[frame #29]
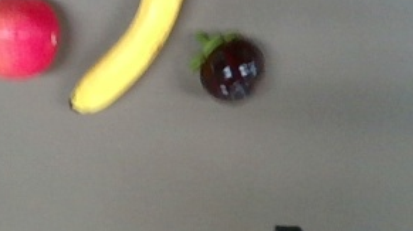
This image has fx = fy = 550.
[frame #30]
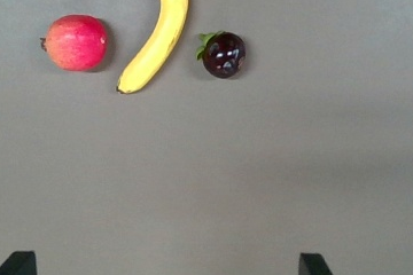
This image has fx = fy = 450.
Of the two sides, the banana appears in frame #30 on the left.
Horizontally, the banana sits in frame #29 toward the left.
